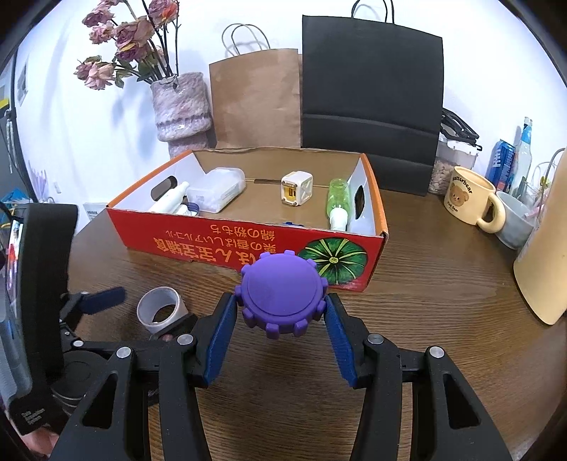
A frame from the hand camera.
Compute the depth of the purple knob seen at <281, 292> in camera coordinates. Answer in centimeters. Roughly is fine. 11
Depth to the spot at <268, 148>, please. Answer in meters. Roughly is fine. 0.35
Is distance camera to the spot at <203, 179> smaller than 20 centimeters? Nope
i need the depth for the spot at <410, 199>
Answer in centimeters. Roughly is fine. 34
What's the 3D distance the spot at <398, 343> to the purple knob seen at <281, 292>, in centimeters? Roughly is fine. 12
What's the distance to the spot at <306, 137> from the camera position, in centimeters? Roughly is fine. 35
